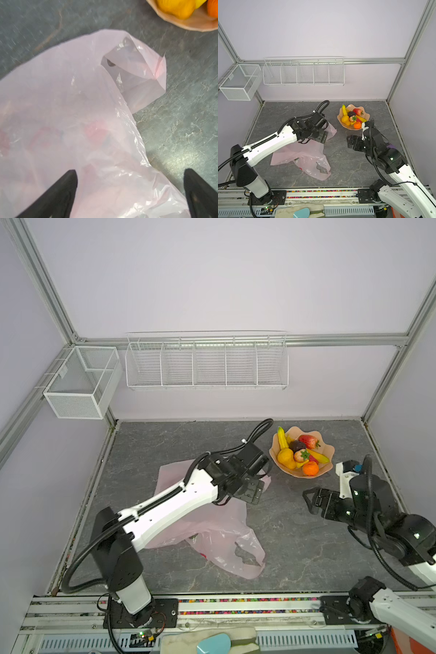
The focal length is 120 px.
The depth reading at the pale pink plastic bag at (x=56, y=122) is 273 millimetres.
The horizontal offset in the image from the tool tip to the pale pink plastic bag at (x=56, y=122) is 155 millimetres to the left.
